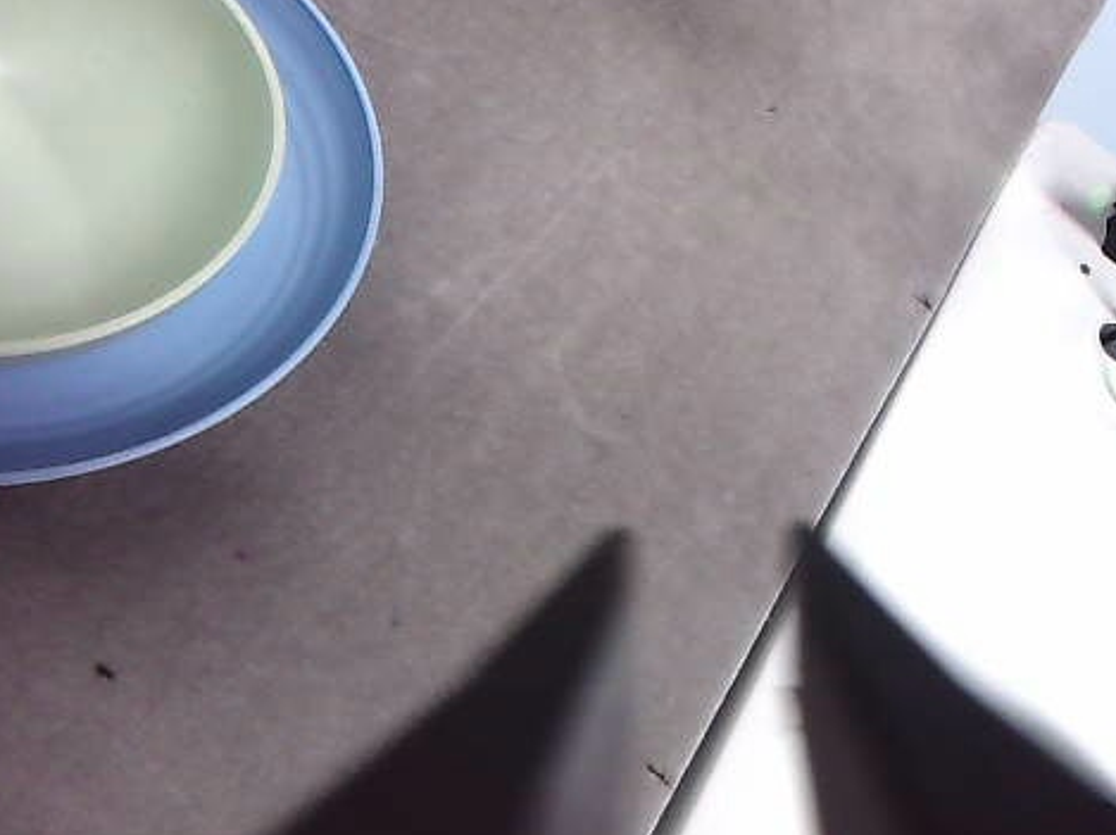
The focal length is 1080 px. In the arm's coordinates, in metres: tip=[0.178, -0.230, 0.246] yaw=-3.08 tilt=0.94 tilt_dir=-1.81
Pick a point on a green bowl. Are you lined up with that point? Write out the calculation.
Green bowl: pixel (91, 122)
Spot straight below the gripper: (422, 776)
Gap right in the image ≈ -0.125 m
Gap up in the image ≈ 0.178 m
Image right, in the arm's axes = (cos(yaw), sin(yaw)) = (cos(-3.08), sin(-3.08)) = (-0.998, -0.062)
Image up, in the arm's axes = (-sin(yaw), cos(yaw)) = (0.062, -0.998)
Move = gap right × image right + gap up × image up = -0.125 × (-0.998, -0.062) + 0.178 × (0.062, -0.998) = (0.136, -0.170) m
Goal = tip + move = (0.178, -0.230) + (0.136, -0.170) = (0.314, -0.400) m
Length of the move = √(0.136² + (-0.170)²) = 0.218 m
Lined up (within 0.02 m)? 0.218 ≥ 0.02, so no
